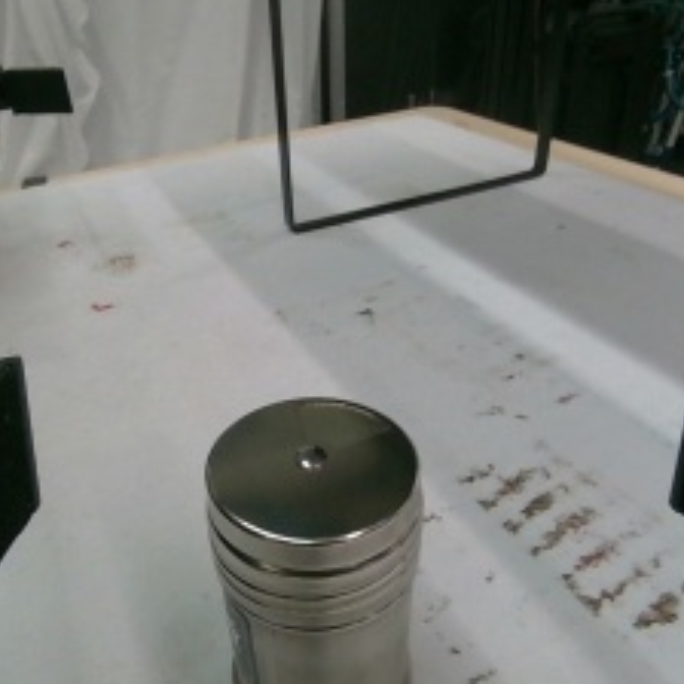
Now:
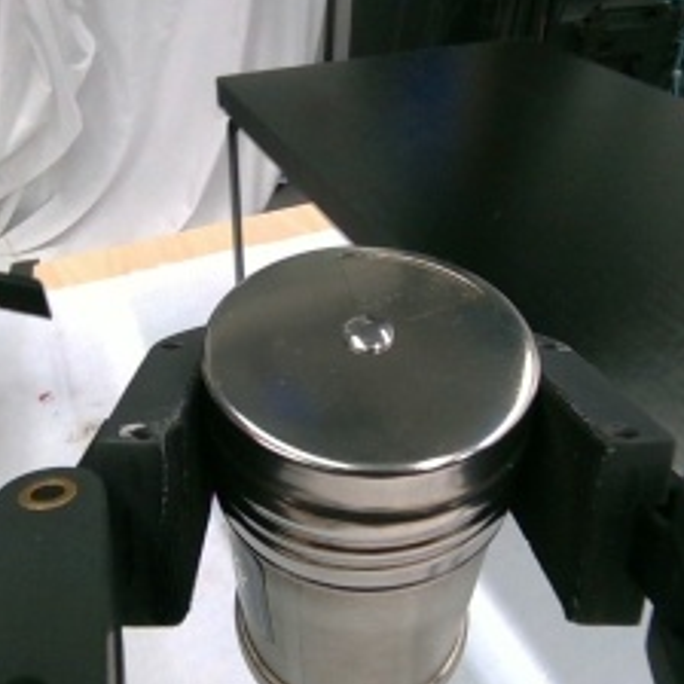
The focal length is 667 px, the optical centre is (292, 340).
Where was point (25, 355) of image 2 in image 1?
[43, 219]
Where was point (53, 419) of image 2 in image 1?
[75, 257]
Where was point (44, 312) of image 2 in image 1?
[64, 106]
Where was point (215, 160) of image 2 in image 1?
hidden
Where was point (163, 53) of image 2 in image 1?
[165, 85]
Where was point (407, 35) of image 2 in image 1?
[400, 60]
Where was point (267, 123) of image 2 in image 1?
out of view
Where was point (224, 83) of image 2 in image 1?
out of view
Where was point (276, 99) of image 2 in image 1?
out of view
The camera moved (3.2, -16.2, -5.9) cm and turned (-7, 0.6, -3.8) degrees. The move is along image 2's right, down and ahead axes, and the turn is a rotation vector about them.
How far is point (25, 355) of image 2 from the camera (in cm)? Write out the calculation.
In image 1: (43, 219)
Lens distortion: small
Corrected for the turn = (43, 219) rotated by (7, -0.6, 3.8) degrees = (39, 115)
Disparity in y = 115 − 355 = -240 px
Pixels from centre = 115 − 340 = -225 px
Depth = (focal length × move down − pixels from centre × move ahead) ÷ disparity = (667 × (-16.2) − (-225) × (-5.9)) ÷ (-240) = (-10805.4 − 1327.5) ÷ (-240) = -12132.9 ÷ (-240) = 50.6 cm
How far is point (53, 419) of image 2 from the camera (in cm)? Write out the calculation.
In image 1: (75, 257)
Lens distortion: small
Corrected for the turn = (75, 257) rotated by (7, -0.6, 3.8) degrees = (71, 157)
Disparity in y = 157 − 419 = -262 px
Pixels from centre = 157 − 340 = -183 px
Depth = (focal length × move down − pixels from centre × move ahead) ÷ disparity = (667 × (-16.2) − (-183) × (-5.9)) ÷ (-262) = (-10805.4 − 1079.7) ÷ (-262) = -11885.1 ÷ (-262) = 45.4 cm
